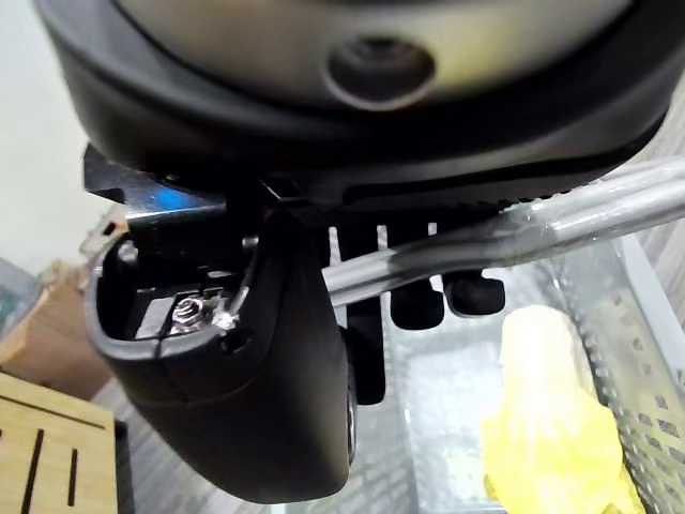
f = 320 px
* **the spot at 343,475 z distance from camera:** 85 mm
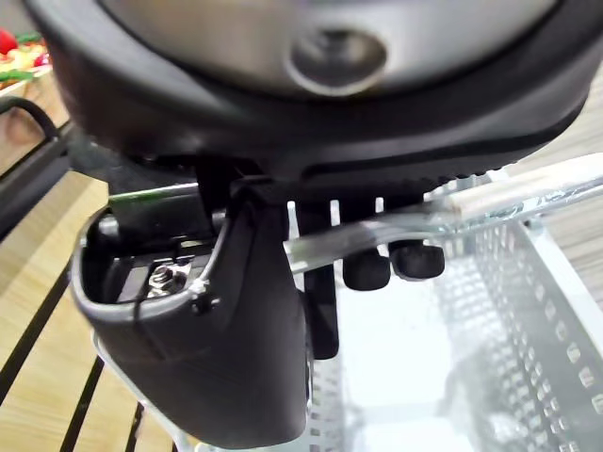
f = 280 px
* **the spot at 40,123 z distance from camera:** 354 mm
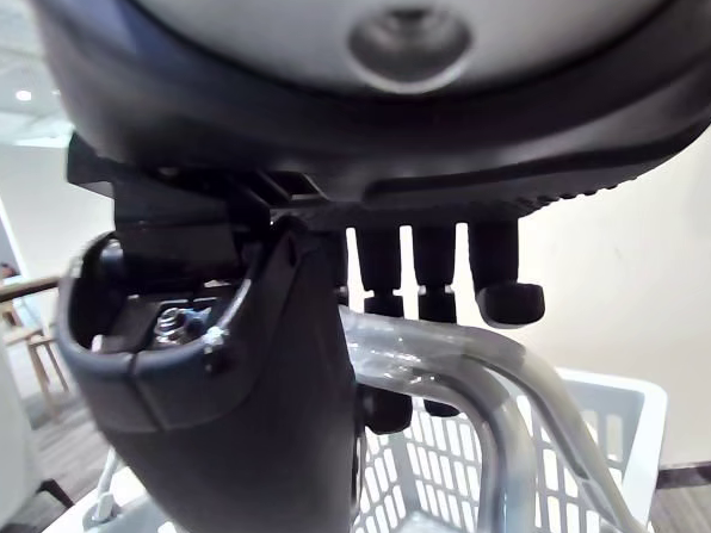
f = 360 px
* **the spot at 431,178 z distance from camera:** 63 mm
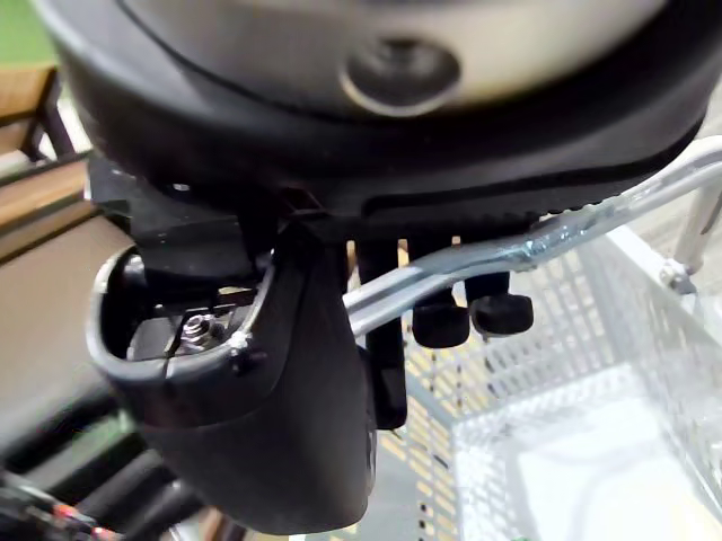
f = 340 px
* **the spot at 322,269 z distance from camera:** 69 mm
